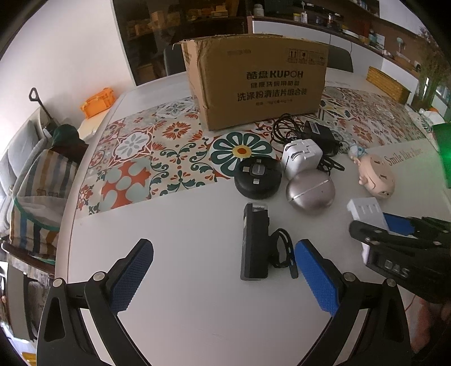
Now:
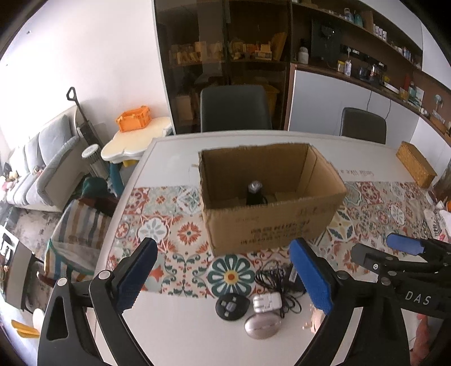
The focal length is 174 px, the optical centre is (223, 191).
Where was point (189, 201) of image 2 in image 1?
[171, 110]
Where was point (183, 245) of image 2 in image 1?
[172, 140]
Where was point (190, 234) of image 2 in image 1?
[177, 130]
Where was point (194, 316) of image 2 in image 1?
[206, 211]
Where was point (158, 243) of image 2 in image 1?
[140, 149]
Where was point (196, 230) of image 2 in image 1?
[184, 125]
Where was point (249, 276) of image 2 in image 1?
[263, 147]
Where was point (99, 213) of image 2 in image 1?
[71, 163]
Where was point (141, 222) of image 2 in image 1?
[118, 142]
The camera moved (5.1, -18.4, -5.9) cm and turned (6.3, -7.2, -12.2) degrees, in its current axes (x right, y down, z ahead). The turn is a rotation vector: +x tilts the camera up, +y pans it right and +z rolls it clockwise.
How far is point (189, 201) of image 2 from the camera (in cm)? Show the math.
Same point in image 1: (171, 110)
Lens distortion: too large to triangulate
Depth by eye ≈ 43.6 cm
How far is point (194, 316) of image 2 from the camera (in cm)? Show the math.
Same point in image 1: (206, 211)
Lens distortion: too large to triangulate
Depth by eye ≈ 24.9 cm
